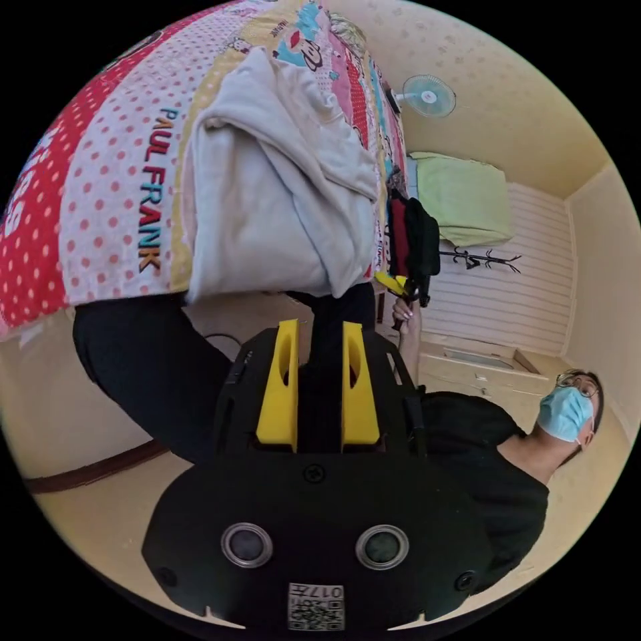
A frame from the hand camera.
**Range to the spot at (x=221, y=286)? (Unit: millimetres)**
235mm

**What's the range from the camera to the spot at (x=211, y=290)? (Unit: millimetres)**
226mm

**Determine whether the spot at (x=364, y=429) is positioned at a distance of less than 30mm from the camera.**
no

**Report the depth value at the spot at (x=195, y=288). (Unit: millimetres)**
204mm

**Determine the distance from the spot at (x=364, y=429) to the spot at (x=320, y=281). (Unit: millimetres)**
395mm

